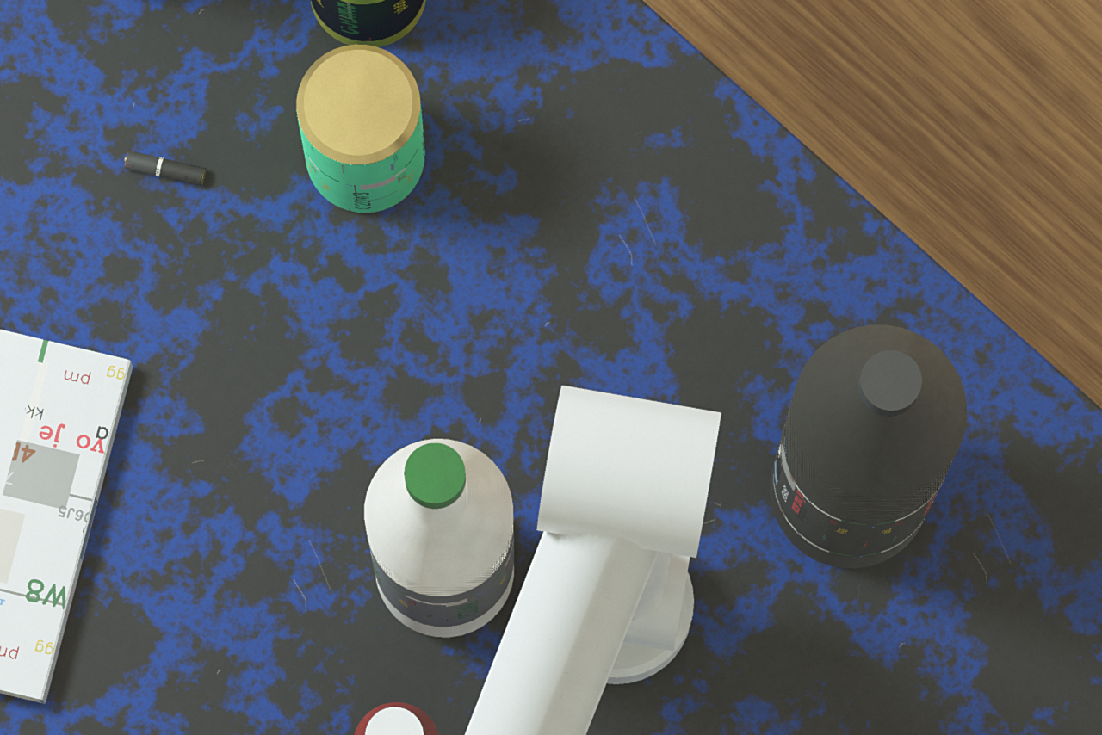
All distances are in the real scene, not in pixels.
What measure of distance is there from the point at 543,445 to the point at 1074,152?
106.5cm

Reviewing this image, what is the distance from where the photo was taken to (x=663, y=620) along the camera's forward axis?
253.9cm

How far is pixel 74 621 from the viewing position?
2.665m

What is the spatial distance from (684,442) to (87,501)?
679 millimetres

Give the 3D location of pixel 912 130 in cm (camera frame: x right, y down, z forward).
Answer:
(27.0, -17.8, 365.6)

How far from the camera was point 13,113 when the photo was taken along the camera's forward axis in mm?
2721

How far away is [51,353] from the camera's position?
2.676 meters

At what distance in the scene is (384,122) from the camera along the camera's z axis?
2595 mm

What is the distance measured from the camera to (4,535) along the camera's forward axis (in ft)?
8.715

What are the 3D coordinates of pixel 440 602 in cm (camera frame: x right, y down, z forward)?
(-5.7, 12.2, 253.7)

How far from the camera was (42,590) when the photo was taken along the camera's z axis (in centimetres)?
265.1

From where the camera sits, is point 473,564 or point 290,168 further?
point 290,168

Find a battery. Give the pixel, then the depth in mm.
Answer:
(164, 168), 2705 mm

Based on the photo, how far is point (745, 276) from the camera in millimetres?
2705

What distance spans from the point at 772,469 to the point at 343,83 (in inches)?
12.51

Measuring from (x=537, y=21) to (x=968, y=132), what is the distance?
977 mm
